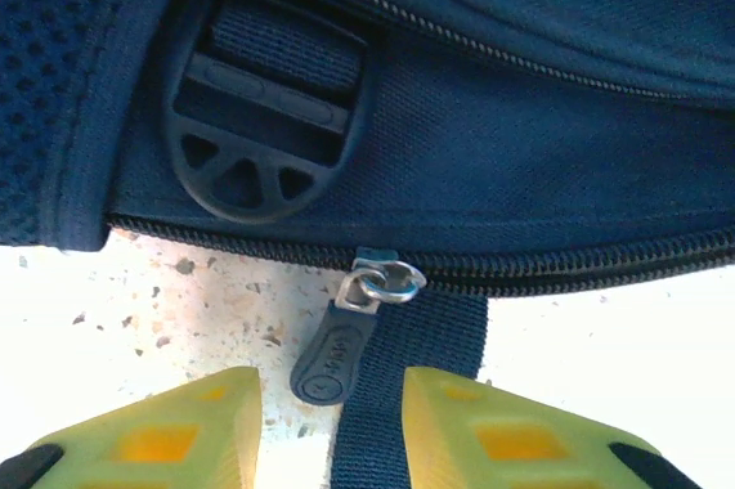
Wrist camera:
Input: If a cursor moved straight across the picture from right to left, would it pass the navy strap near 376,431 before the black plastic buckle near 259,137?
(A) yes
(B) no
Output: A
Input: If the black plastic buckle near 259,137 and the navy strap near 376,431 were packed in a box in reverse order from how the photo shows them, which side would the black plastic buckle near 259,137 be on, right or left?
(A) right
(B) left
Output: A
